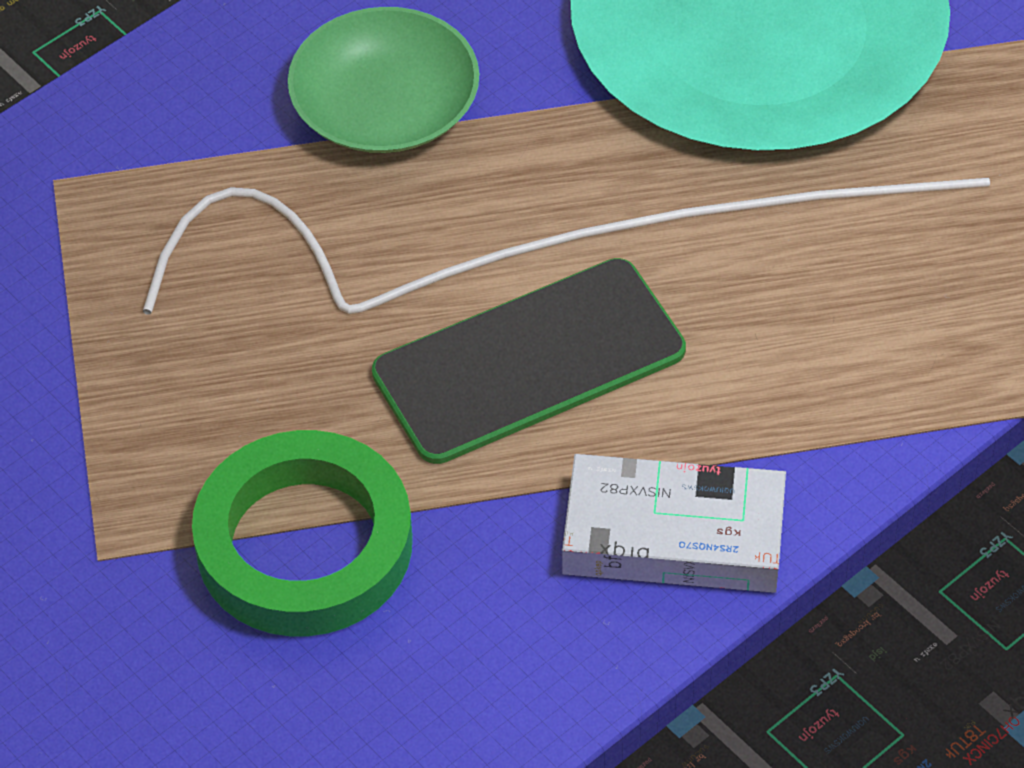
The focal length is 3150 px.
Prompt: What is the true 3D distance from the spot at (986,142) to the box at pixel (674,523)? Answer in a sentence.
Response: Measured point to point, the spot at (986,142) and the box at pixel (674,523) are 1.1 ft apart.

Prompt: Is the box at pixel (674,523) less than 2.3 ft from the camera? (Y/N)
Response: N.

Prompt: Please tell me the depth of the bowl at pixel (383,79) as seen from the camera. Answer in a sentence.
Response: The camera sees the bowl at pixel (383,79) at a depth of 6.0 ft.

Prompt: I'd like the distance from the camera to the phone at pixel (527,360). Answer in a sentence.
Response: The distance between the camera and the phone at pixel (527,360) comes out to 5.6 ft.

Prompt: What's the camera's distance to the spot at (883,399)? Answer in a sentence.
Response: Measured from the camera, the spot at (883,399) is 5.6 ft away.

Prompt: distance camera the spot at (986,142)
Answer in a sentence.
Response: The spot at (986,142) sits 5.9 ft from the camera.

